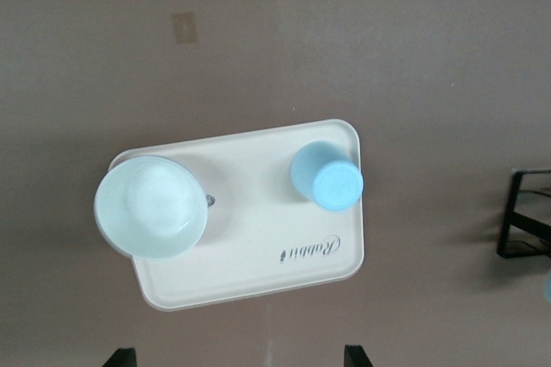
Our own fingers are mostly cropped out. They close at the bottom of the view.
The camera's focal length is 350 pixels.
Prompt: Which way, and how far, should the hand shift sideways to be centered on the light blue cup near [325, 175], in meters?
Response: Right by 0.072 m.

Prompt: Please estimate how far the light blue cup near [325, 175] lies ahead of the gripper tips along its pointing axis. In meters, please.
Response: 0.201 m.

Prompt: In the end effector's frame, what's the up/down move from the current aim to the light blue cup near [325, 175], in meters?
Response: Up by 0.091 m.

